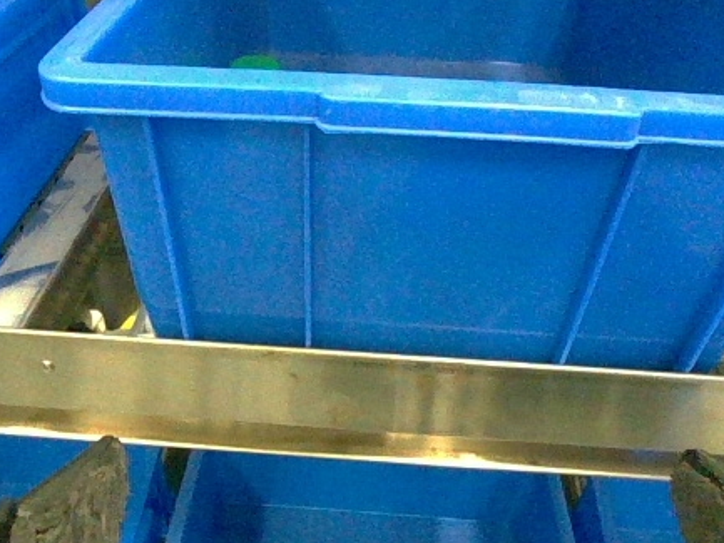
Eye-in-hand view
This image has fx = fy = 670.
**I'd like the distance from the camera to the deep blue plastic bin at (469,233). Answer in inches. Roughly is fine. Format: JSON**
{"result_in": 13}

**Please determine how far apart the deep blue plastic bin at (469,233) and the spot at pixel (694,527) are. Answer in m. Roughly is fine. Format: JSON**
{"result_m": 0.23}

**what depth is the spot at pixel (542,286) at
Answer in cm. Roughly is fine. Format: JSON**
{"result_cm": 34}

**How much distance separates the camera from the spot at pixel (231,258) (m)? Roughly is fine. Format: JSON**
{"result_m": 0.33}

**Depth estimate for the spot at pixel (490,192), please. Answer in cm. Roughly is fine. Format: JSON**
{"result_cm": 30}

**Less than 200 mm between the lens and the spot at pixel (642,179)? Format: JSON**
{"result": false}

